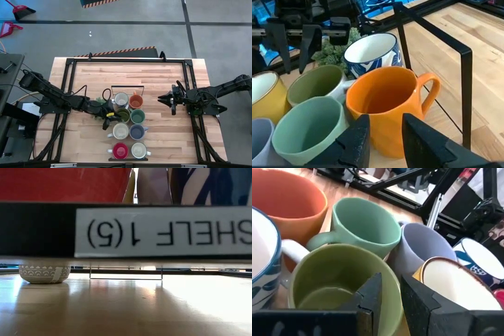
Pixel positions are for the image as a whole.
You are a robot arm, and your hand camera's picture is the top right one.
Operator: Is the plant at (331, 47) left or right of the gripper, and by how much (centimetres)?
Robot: Maybe 8.1 centimetres to the left.
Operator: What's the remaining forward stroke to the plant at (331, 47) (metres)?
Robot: I'd say 0.319 metres.
